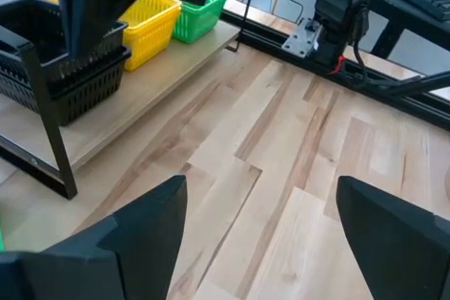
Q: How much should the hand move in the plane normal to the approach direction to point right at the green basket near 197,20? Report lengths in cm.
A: left: 7, up: 6
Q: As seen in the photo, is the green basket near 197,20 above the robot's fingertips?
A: yes
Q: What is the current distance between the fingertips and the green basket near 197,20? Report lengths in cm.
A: 42
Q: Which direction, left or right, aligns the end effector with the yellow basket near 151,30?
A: left
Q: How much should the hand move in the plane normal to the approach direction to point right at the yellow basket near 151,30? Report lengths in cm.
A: left: 12, up: 5
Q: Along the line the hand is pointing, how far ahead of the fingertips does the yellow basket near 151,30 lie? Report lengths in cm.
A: 33
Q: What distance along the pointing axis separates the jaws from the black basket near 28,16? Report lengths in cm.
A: 31
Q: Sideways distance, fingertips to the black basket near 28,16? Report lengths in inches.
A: left: 11
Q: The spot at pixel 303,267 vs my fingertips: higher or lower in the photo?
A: lower
